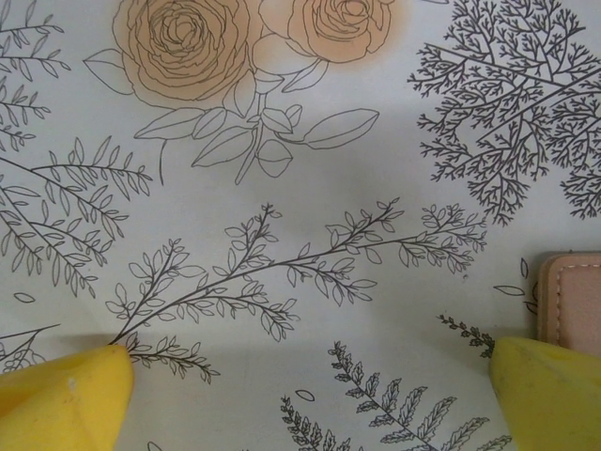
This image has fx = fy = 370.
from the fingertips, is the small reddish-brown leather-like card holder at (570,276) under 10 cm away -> Yes.
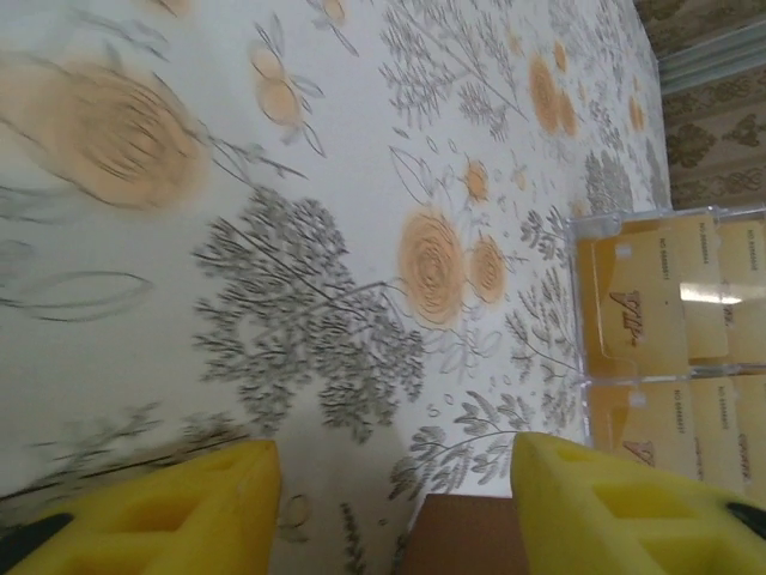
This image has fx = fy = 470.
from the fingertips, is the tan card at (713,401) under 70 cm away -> Yes.
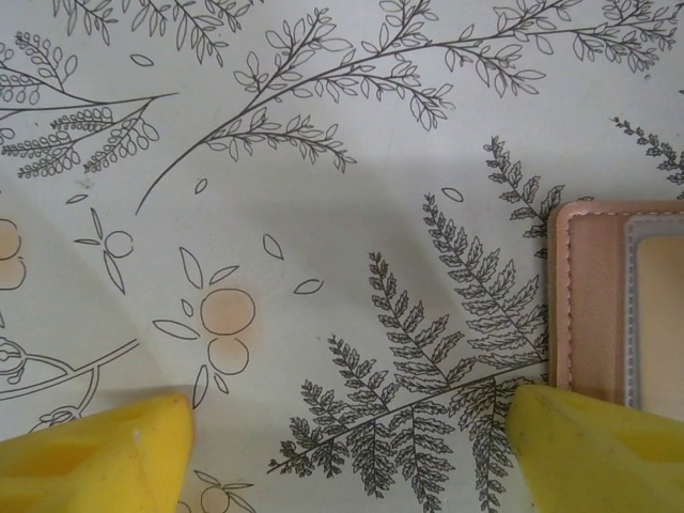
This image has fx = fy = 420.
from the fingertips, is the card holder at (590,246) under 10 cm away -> Yes.
